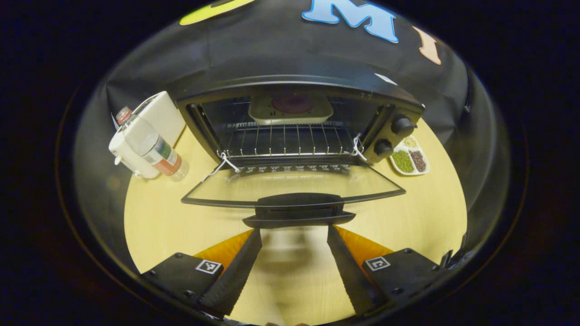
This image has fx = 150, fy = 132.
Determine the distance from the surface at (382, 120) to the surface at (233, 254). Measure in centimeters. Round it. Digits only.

23

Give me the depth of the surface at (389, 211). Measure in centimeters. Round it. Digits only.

22

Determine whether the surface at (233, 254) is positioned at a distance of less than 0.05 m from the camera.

No.

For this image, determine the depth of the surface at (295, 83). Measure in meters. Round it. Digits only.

0.10

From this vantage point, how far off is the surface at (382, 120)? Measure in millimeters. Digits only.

153

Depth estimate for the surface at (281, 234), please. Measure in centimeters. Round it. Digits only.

20

